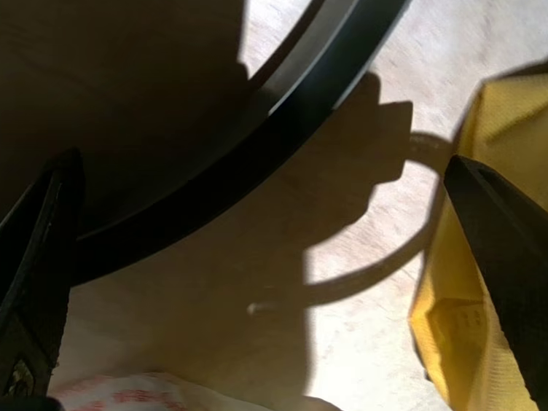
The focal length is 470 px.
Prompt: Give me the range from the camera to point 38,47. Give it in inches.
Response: About 4.2 in.

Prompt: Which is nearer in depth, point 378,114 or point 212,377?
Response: Point 378,114.

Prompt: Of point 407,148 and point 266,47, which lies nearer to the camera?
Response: Point 266,47.

